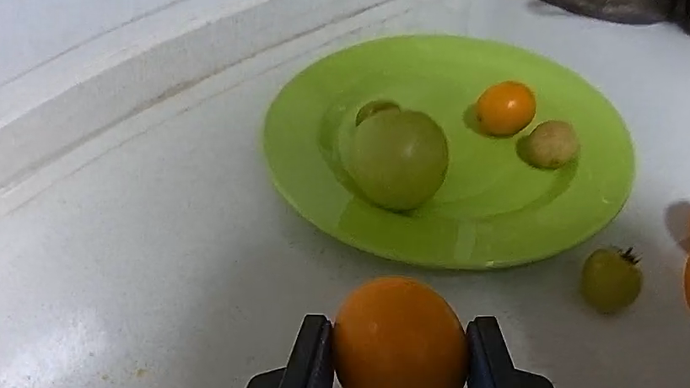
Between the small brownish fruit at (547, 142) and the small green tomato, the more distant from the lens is the small brownish fruit.
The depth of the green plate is 24.7 cm.
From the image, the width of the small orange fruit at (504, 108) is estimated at 3.9 cm.
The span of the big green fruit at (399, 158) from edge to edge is 4.7 cm.
